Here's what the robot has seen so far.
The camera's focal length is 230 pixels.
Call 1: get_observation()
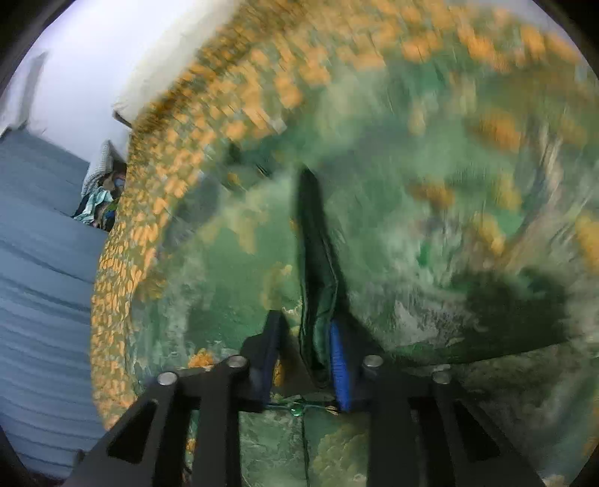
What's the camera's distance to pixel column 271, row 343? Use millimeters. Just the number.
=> 91
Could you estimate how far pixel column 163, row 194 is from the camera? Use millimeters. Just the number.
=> 487
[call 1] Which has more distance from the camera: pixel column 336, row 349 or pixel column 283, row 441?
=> pixel column 283, row 441
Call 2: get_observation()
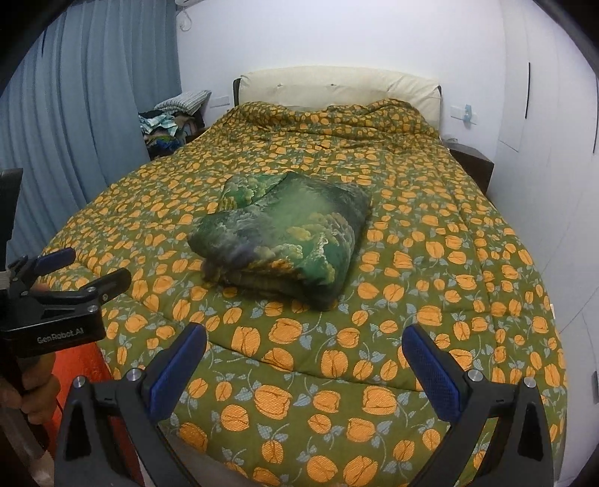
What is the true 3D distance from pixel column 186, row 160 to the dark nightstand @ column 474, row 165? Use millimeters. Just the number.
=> 1922
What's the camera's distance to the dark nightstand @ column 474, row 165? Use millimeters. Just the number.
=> 1250
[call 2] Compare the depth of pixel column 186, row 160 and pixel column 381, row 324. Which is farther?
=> pixel column 186, row 160
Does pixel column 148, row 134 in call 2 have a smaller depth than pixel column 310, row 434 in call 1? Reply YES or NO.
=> NO
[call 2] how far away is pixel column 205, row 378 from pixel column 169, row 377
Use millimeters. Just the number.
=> 252
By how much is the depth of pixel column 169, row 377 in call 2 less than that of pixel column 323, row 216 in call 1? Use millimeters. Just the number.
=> 60
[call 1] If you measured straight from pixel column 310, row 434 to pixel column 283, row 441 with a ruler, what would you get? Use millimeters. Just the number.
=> 27
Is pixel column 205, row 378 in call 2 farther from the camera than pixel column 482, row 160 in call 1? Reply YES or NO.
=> YES
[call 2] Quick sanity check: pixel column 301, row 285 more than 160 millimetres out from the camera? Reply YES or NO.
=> YES
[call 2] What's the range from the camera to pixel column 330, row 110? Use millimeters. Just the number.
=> 1308
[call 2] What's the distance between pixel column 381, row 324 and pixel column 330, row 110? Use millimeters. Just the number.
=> 1462
